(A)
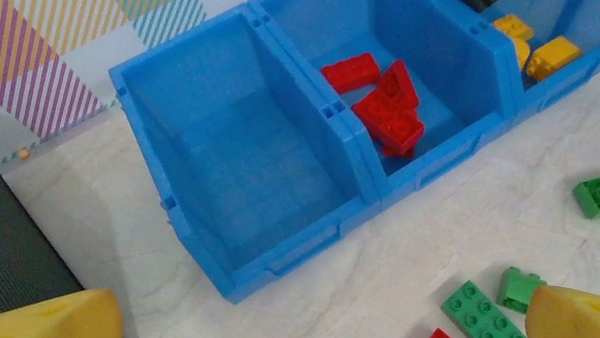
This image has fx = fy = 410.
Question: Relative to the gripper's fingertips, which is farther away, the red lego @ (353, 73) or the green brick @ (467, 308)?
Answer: The red lego

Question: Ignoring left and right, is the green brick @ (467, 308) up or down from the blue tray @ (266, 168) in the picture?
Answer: Down

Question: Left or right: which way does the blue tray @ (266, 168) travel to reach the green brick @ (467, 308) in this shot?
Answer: Right

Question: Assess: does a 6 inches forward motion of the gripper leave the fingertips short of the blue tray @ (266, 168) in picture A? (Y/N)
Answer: Y

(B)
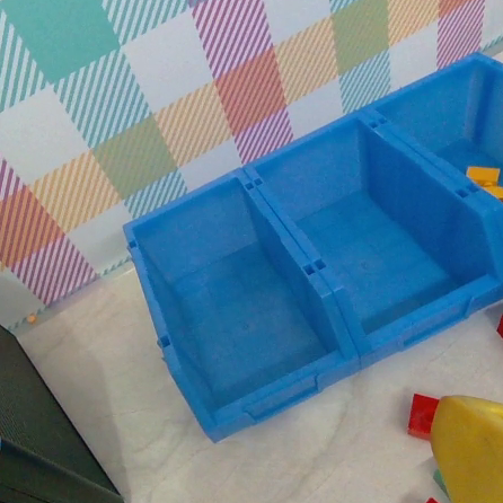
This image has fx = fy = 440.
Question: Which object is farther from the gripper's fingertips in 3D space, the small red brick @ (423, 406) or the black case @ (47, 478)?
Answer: The small red brick

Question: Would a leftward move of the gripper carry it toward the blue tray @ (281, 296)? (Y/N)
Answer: N

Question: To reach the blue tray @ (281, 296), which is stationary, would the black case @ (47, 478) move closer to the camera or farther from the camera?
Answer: Farther

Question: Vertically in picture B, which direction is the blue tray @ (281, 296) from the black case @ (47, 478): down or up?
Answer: Up

